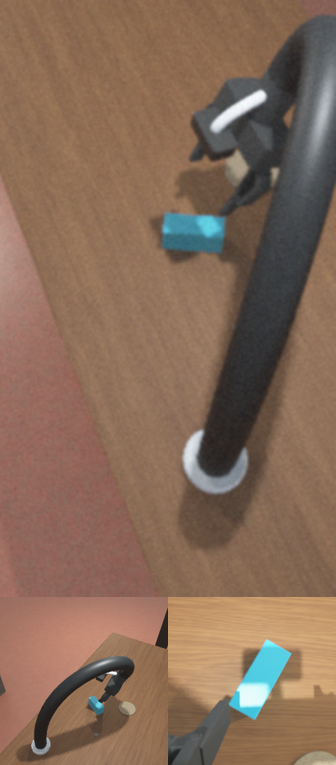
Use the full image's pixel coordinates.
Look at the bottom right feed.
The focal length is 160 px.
1. i need the depth for the block at 259,679
8.0 inches
2. Distance of the surface at 181,643 from the lens?
10.4 inches
3. what is distance between the surface at 296,719 and the block at 259,679
3.9 inches
4. How far back from the lens is the surface at 296,719?
9.9 inches
5. how far the surface at 181,643 from the surface at 294,663
7.3 inches
6. Now find how far the surface at 299,672 is from the surface at 173,727.
8.3 inches
7. What's the camera depth reading for the surface at 294,663?
10.0 inches
8. What's the 3D distance the surface at 278,621 to the surface at 173,620?
6.7 inches
